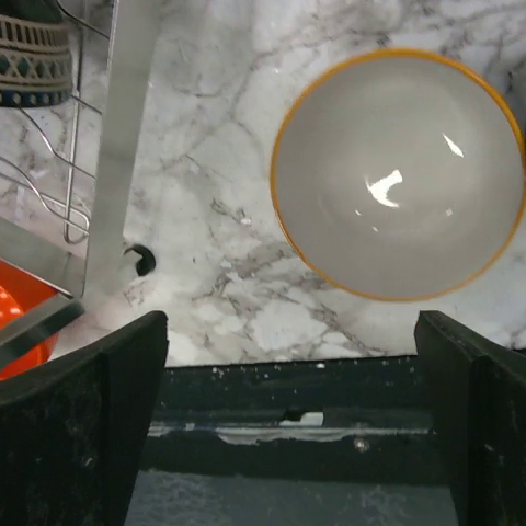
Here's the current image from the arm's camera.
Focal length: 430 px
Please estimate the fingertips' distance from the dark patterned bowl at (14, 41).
Approximately 15.3 cm.

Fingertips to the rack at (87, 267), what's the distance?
Distance is 16.5 cm.

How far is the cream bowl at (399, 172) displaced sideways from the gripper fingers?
Just about 5.6 cm right.

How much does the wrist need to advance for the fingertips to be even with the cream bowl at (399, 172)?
Approximately 10.6 cm.

